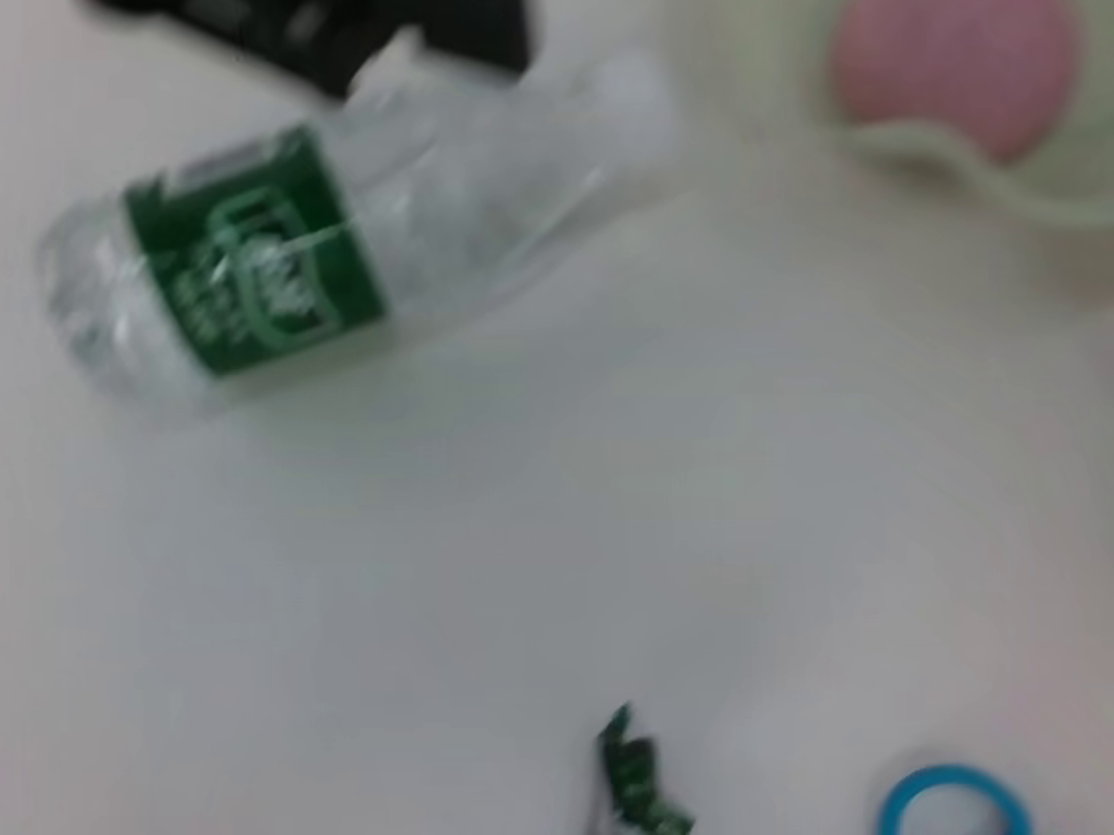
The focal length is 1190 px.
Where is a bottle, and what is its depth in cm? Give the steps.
Pixel: (417, 199)
Edge pixels: (62, 329), (672, 110)
Size in the image = √((672 − 62)² + (329 − 110)²) = 648 px
Physical size ≈ 17.3 cm
Distance from the camera = focal length × physical size / size in the image = 1190 × 17.3 / 648 = 31.8 cm
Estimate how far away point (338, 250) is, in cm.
30.3
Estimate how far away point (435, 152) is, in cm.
31.2
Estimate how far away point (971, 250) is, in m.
0.336
